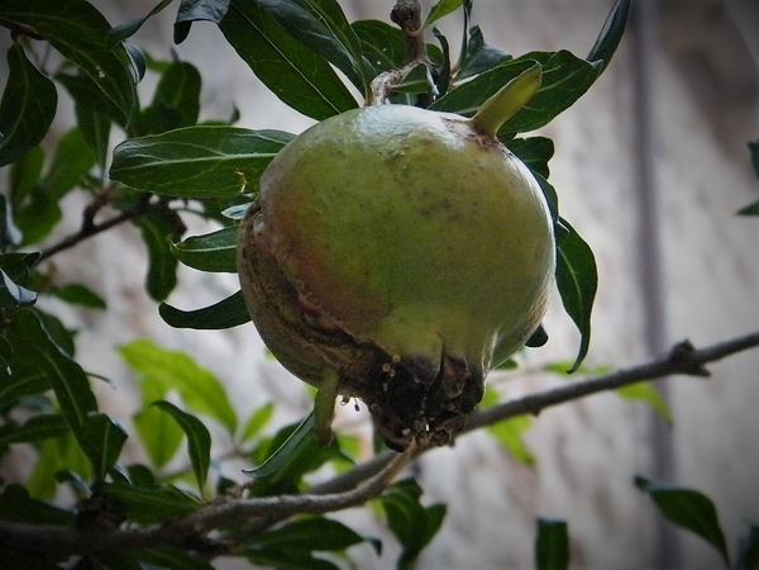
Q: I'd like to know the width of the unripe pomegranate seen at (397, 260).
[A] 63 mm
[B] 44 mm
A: [A]
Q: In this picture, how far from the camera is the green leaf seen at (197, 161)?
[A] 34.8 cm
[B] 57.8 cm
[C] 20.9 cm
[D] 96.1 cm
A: [A]
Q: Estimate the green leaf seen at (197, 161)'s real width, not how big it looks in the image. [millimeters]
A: 17 mm
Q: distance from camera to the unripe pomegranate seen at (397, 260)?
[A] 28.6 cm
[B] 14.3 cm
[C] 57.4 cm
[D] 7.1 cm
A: [A]
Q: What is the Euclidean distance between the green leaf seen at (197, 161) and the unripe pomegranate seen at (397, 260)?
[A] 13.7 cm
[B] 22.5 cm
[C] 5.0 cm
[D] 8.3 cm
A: [D]
